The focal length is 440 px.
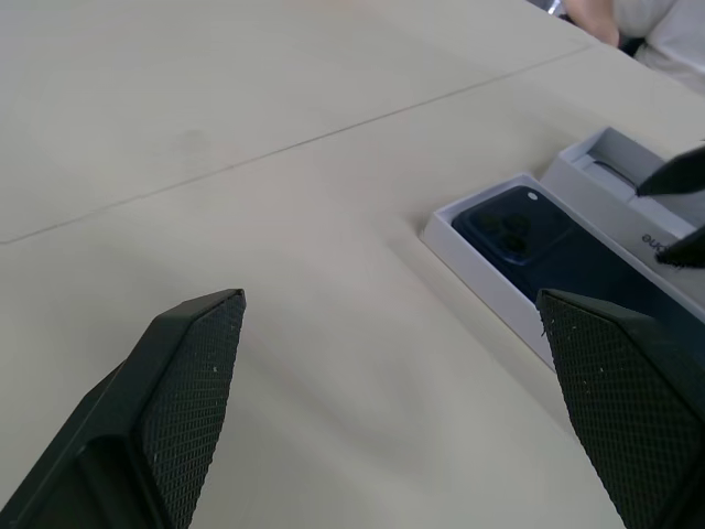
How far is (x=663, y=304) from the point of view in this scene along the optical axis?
21.7cm

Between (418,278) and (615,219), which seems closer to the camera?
(418,278)

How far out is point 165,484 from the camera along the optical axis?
2.41 inches

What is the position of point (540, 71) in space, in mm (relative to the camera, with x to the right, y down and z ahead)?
(187, -196, 428)

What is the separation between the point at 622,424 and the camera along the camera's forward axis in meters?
0.070

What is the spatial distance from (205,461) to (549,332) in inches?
3.00

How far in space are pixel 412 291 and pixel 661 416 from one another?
0.478 feet

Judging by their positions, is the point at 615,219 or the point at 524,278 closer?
the point at 524,278

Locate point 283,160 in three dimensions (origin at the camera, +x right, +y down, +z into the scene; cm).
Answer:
(-3.9, -6.1, 24.7)

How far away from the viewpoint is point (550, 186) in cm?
29.0

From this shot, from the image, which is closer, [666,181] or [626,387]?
[626,387]

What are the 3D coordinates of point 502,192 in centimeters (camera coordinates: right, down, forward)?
(8.5, -4.3, 24.6)

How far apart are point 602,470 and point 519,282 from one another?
13.3 centimetres

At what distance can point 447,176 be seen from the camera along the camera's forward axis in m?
0.272

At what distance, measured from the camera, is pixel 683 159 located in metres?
0.232

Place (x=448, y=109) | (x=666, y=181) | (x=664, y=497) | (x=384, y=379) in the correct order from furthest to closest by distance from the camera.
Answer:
(x=448, y=109), (x=666, y=181), (x=384, y=379), (x=664, y=497)

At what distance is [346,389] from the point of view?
0.164 metres

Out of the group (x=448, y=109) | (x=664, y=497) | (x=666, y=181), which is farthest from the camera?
(x=448, y=109)

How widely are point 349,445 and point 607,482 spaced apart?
0.091 m

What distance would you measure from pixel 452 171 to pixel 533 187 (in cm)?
5.0

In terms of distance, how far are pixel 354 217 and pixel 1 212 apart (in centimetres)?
15.8

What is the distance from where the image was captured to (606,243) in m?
0.239

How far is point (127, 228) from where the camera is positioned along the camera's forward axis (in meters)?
0.193
